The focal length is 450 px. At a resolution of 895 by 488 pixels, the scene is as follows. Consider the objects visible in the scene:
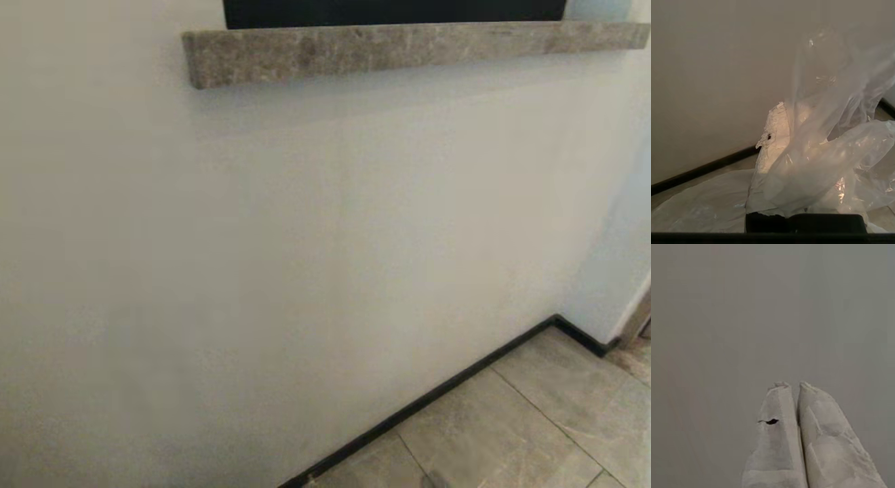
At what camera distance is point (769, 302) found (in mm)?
407

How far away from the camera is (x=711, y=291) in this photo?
0.379 meters

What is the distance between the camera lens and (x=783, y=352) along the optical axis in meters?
0.439

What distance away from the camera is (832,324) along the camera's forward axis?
446 mm

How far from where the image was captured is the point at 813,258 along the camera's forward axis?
402mm

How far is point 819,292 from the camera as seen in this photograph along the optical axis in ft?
1.381

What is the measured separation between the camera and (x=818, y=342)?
1.473ft

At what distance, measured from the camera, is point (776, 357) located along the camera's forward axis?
1.440ft
